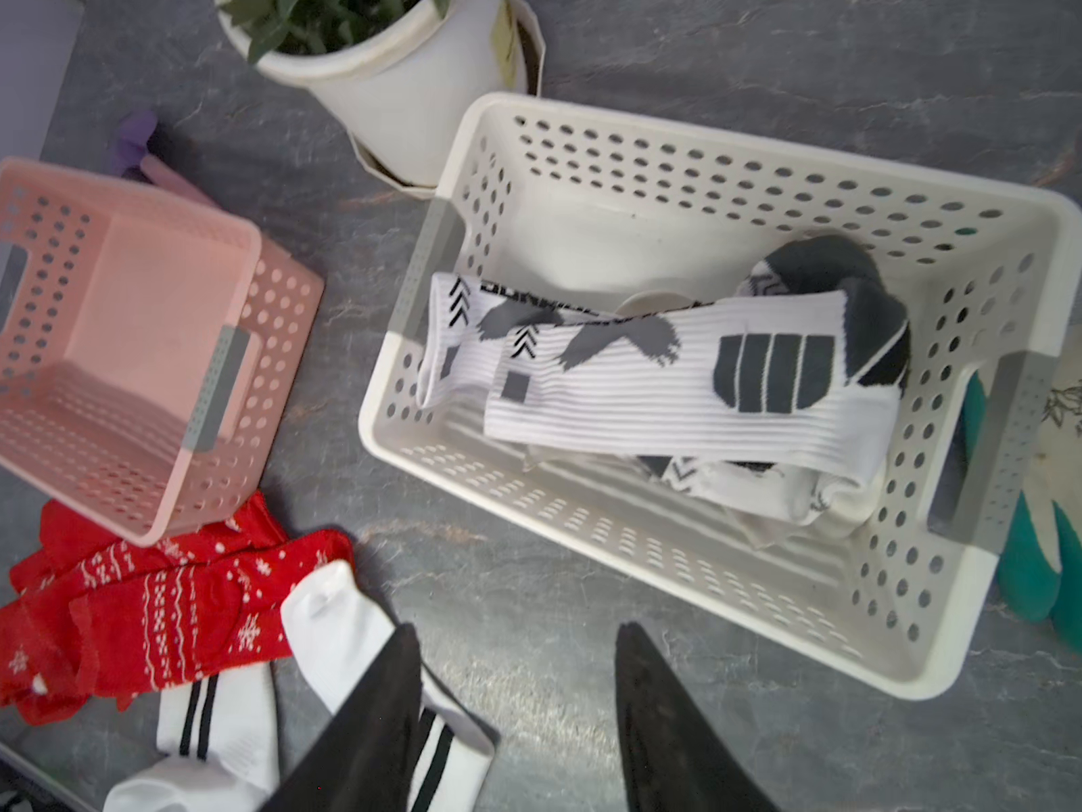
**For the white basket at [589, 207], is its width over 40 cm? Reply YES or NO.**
NO.

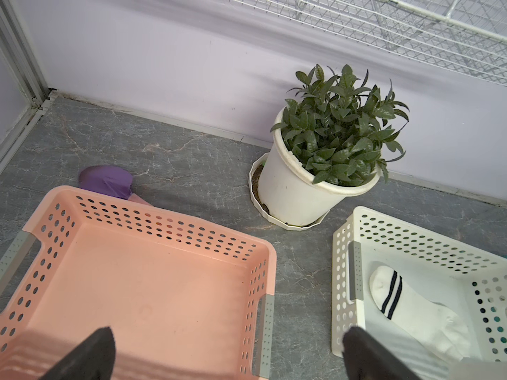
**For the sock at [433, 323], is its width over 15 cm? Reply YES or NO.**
NO.

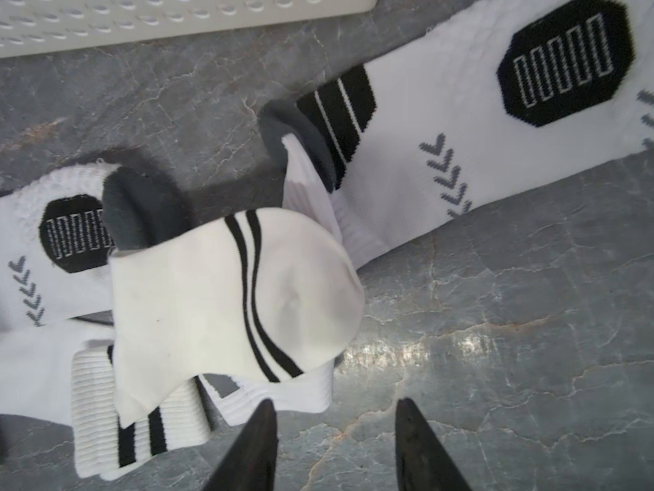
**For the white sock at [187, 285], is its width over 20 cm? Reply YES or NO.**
NO.

